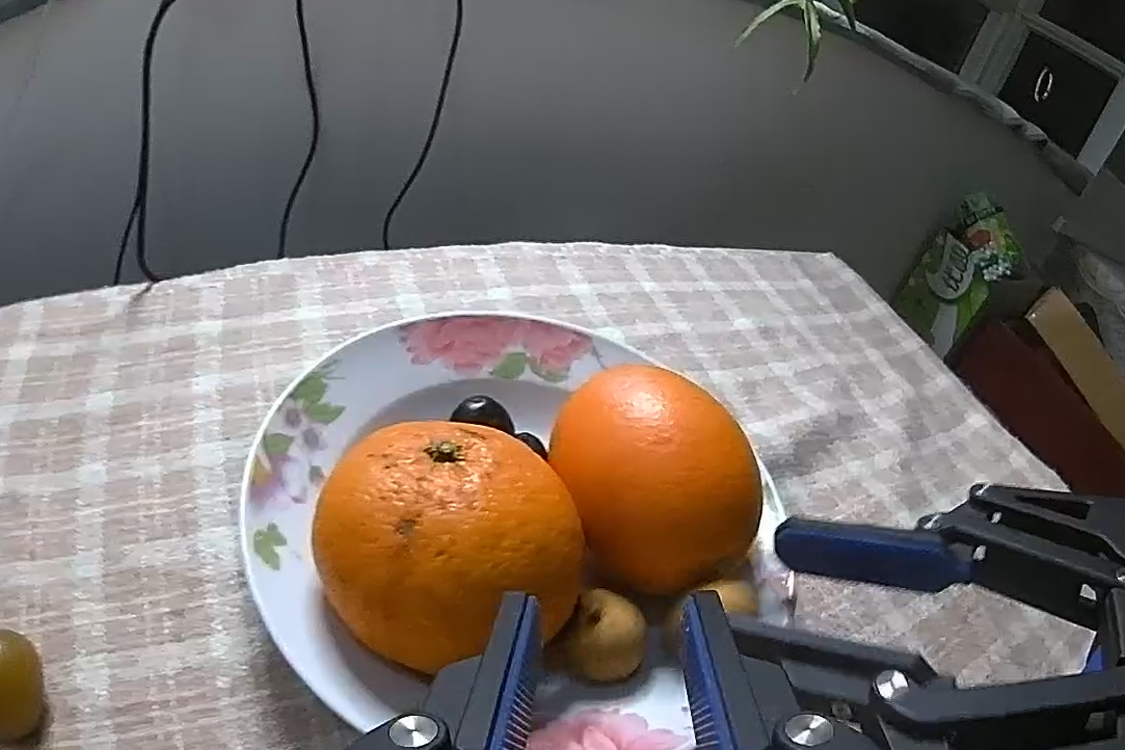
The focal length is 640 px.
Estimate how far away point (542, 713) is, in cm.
16.3
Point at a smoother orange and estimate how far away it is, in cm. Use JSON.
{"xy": [661, 471], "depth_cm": 17.7}
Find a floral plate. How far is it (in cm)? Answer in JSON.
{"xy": [401, 372], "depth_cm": 22.5}
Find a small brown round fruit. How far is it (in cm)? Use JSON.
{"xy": [603, 644], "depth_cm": 17.1}
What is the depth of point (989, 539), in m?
0.157
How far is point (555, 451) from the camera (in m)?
0.196
